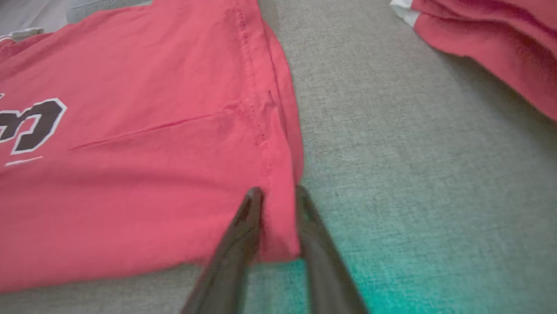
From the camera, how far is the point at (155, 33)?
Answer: 0.174 m.
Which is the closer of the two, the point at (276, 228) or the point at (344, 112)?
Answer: The point at (276, 228).
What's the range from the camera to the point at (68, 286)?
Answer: 0.089 m.
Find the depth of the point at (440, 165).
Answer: 0.101 m.
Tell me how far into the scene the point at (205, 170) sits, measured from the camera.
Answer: 0.105 m.
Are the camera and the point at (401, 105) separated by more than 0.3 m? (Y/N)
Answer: N.
